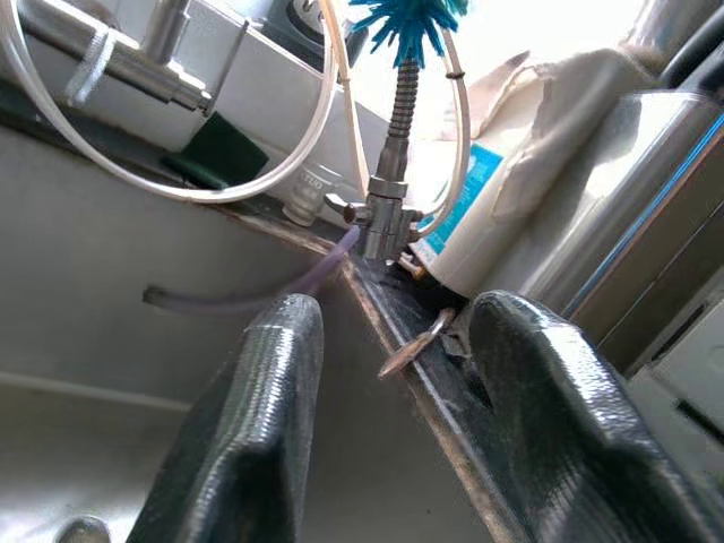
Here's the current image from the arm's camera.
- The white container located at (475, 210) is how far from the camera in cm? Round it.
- About 39 cm
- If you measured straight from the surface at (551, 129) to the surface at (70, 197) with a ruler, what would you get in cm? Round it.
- About 38 cm
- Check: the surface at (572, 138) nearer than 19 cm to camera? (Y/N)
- N
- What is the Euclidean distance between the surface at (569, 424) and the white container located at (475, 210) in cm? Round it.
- About 34 cm
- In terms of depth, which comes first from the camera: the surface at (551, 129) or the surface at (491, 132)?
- The surface at (551, 129)
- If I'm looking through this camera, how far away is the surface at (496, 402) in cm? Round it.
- About 9 cm
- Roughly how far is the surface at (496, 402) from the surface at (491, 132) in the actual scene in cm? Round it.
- About 38 cm
